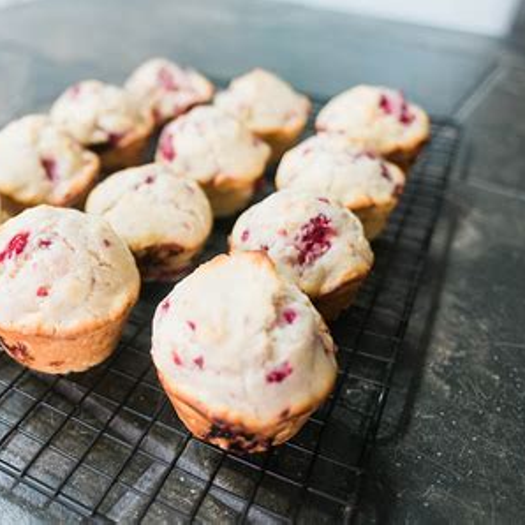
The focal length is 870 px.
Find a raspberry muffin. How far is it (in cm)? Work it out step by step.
Location: (242, 353)
Edges: (207, 263), (275, 444)
Size in the image = sqrt((275 - 207)^2 + (444 - 263)^2) = 193 px
Actual size ≈ 7.3 cm
Depth = focal length * actual size / size in the image = 870 * 7.3 / 193 = 32.9 cm
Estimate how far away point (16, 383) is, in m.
0.379
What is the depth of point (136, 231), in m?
0.416
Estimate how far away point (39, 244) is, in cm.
37.0
